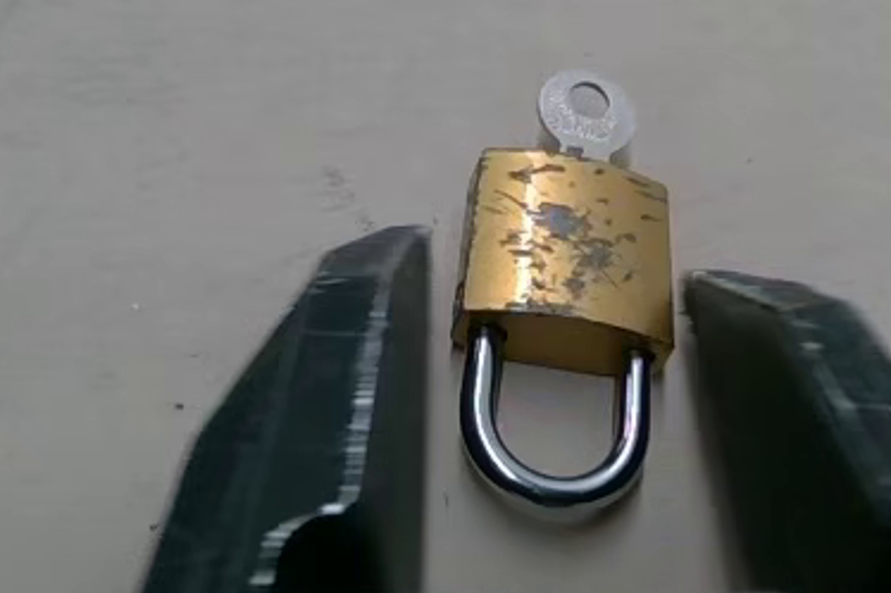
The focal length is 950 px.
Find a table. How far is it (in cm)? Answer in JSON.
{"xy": [103, 27], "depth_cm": 12.4}
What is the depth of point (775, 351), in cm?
8.6
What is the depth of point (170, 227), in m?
0.108
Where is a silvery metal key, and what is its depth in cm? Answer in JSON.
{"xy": [587, 115], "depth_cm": 12.7}
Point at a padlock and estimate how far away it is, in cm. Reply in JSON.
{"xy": [561, 258], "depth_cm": 10.7}
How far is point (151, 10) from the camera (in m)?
0.128
